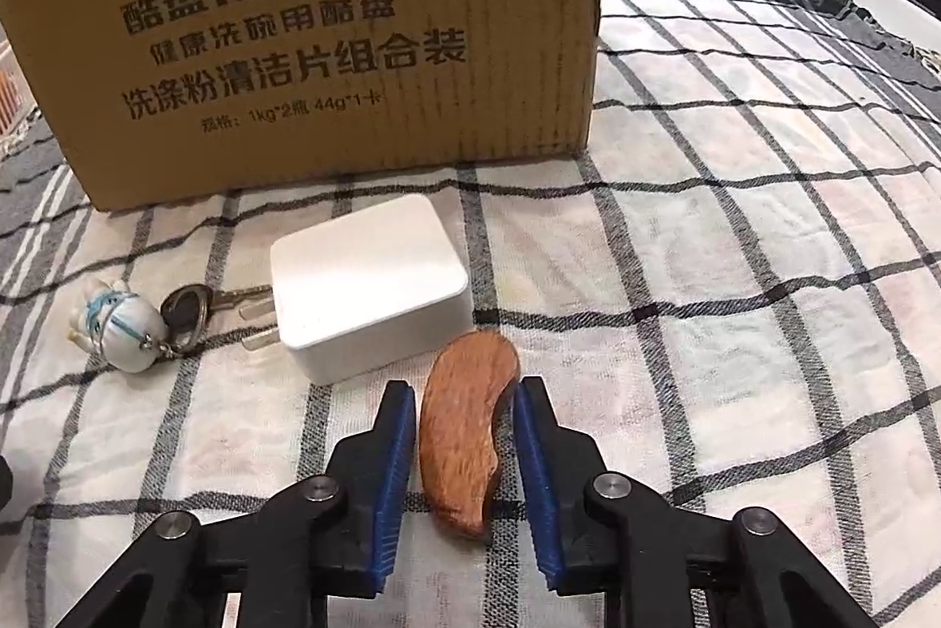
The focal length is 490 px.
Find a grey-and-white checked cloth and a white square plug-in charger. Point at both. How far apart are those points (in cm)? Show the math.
Grey-and-white checked cloth: at (798, 289), depth ≈ 14.5 cm
White square plug-in charger: at (373, 289), depth ≈ 13.3 cm
Gap across the image ≈ 14.4 cm
Depth gap = 14.5 - 13.3 = 1.2 cm
Distance = sqrt(gap across the image^2 + depth gap^2) = sqrt(14.4^2 + 1.2^2) = 14.4 cm
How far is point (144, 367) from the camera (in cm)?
14.0
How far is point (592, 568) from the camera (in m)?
0.07
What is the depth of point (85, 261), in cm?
18.3
